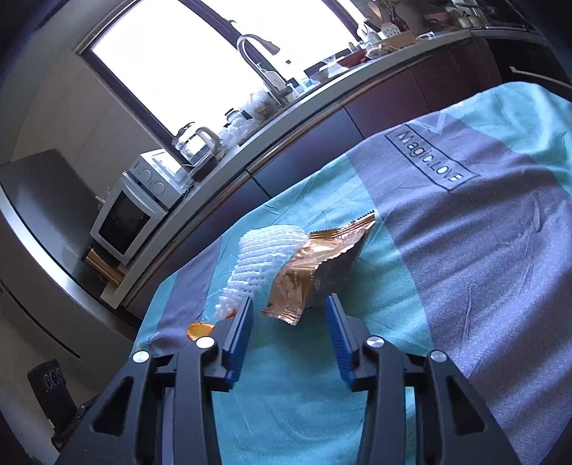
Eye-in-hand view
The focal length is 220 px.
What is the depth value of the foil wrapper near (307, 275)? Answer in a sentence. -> From where the picture was taken, the foil wrapper near (307, 275) is about 14.9 cm away.
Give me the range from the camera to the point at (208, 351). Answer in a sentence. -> As far as I can tell, the point at (208, 351) is 7.4 cm from the camera.
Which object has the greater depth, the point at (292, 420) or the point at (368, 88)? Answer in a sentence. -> Ranking the point at (292, 420) and the point at (368, 88) by depth, the farther comes out as the point at (368, 88).
